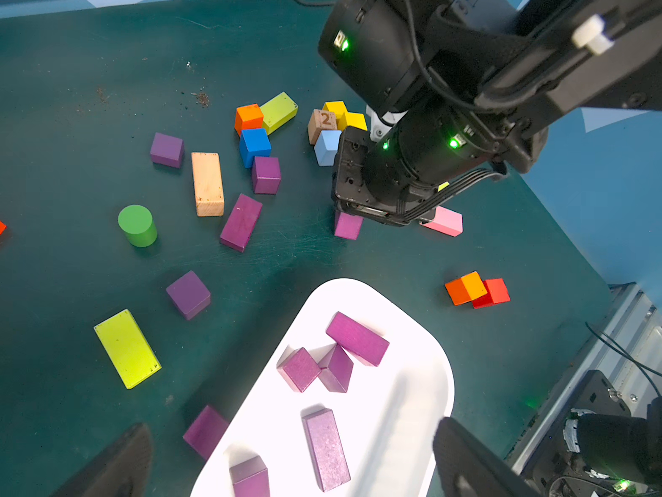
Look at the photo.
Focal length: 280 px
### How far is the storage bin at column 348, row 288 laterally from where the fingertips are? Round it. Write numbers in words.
five centimetres to the right

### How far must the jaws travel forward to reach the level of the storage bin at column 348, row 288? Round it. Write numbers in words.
seventeen centimetres

